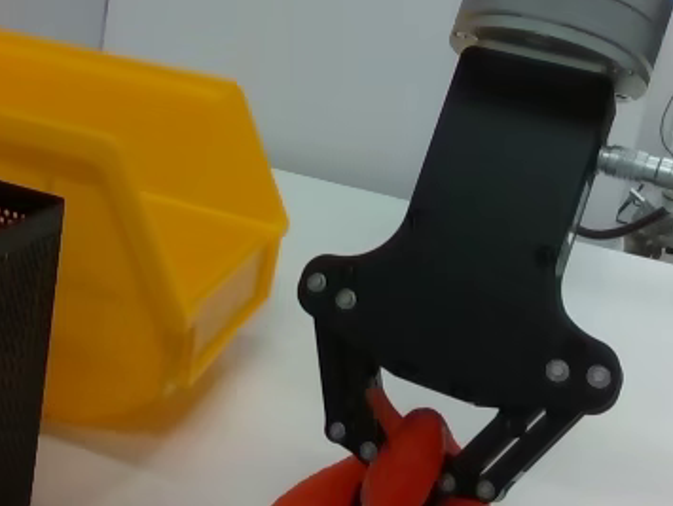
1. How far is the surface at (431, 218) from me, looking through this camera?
29.8cm
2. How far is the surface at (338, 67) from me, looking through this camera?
85.3cm
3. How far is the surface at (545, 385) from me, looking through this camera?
29.2cm
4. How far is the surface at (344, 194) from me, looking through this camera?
81.6cm
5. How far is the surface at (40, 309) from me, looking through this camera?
35.5cm
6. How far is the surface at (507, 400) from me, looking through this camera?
29.3cm
